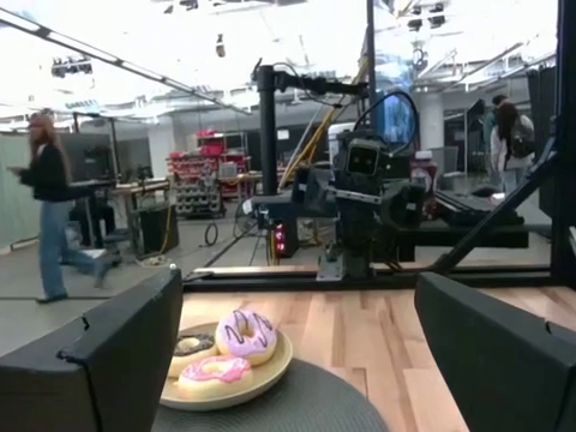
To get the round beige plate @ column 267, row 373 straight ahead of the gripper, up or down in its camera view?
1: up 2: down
2
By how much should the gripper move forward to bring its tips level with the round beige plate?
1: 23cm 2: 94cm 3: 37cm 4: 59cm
1
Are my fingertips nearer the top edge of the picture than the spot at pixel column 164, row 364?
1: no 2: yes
2
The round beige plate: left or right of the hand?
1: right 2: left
2
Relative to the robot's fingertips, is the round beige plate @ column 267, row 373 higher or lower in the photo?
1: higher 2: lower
2
